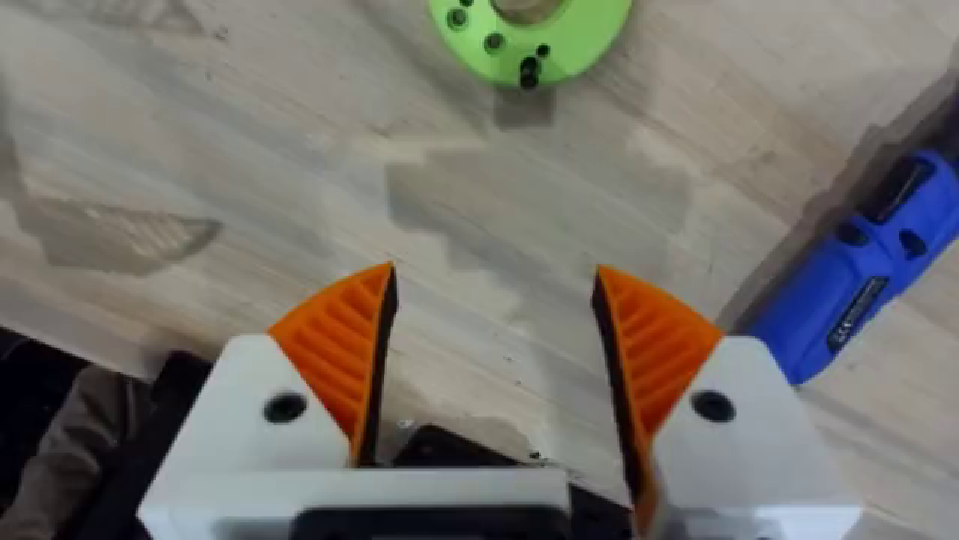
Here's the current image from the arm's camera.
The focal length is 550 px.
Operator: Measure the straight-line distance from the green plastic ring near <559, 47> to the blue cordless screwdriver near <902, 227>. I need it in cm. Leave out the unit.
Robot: 19.1
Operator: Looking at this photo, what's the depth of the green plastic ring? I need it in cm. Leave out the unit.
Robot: 24.2
